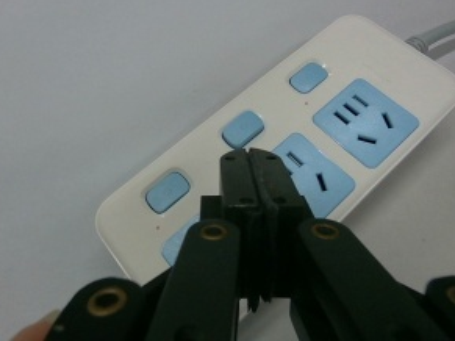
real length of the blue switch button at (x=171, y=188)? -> About 1.8cm.
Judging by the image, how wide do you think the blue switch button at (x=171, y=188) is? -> About 1.2cm.
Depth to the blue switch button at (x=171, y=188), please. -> Depth: 14.1cm.
